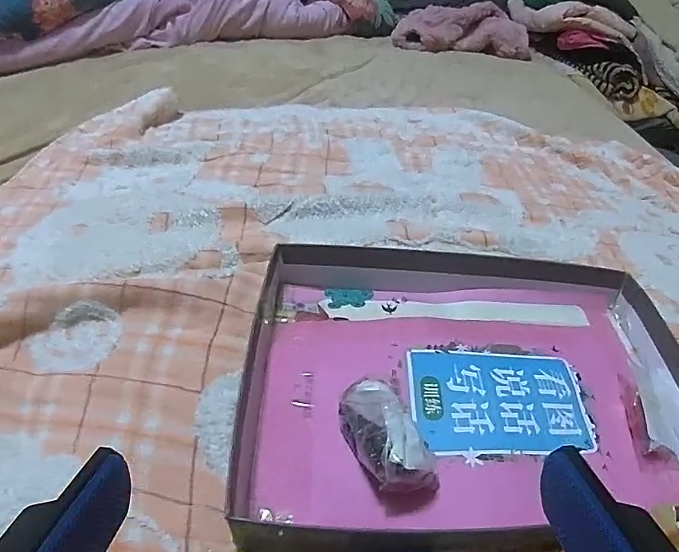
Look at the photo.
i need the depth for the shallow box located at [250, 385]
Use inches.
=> 11.0 inches
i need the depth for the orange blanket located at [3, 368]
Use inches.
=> 12.1 inches
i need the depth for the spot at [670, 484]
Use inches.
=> 10.2 inches
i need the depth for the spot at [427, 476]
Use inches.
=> 9.6 inches
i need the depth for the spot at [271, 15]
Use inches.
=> 51.4 inches
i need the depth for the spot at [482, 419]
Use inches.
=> 11.7 inches
